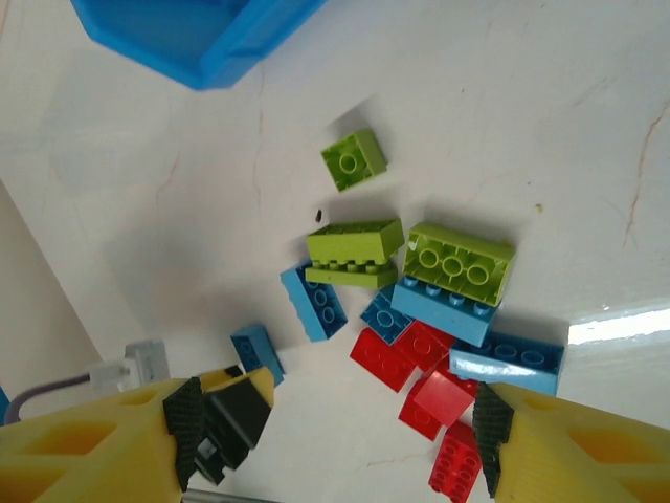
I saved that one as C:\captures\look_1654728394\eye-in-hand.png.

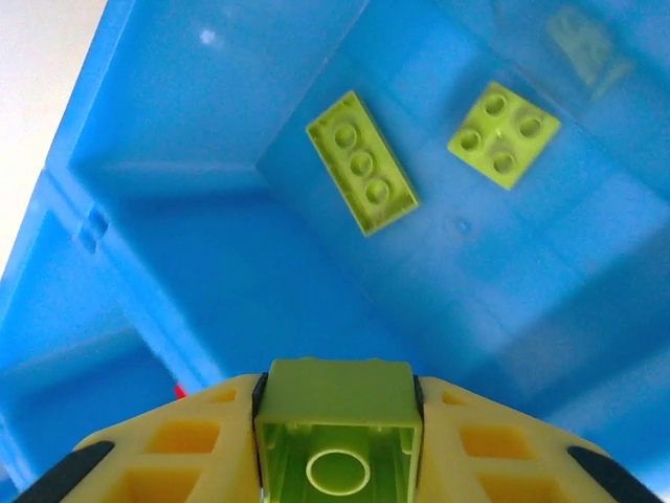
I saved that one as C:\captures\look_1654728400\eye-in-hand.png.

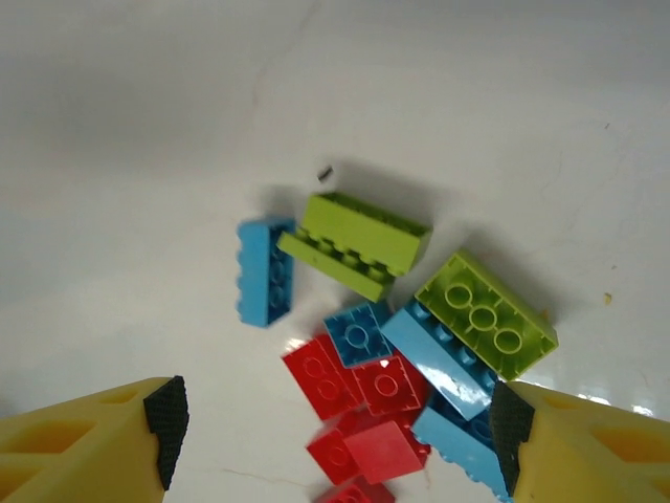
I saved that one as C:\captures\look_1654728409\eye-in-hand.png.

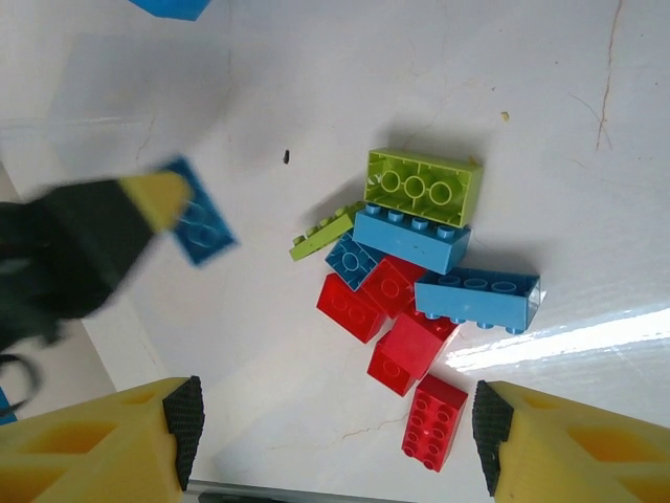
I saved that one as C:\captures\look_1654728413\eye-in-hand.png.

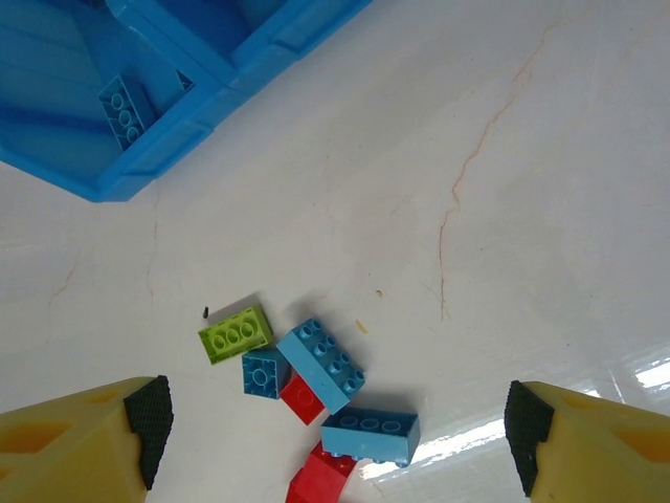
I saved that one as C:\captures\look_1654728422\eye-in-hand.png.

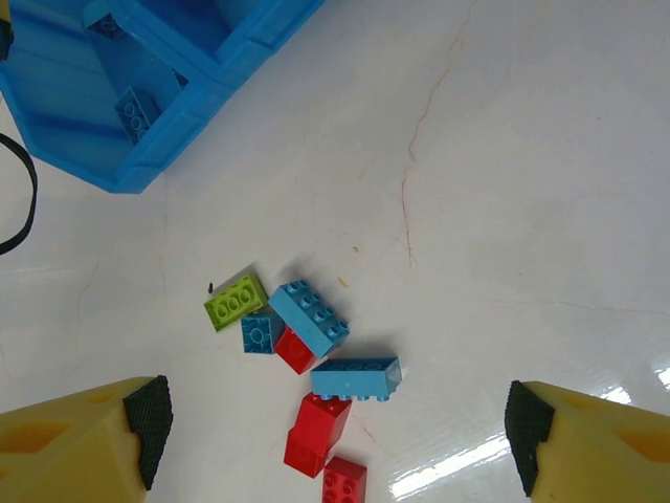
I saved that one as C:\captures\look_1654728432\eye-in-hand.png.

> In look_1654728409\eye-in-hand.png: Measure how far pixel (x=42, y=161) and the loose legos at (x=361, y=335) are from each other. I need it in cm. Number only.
31.9
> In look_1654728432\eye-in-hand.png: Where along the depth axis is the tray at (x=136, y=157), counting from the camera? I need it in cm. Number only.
35.7
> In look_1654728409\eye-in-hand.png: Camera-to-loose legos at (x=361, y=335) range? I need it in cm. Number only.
23.7
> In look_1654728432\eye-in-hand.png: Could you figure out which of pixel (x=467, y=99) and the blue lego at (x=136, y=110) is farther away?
blue lego at (x=136, y=110)
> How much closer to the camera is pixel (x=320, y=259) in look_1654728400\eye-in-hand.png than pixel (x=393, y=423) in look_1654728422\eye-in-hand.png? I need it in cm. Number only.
6.7
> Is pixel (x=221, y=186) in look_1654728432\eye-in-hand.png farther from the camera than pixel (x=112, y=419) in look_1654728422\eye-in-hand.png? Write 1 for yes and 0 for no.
1
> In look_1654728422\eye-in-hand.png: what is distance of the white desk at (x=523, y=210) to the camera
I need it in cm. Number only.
24.9
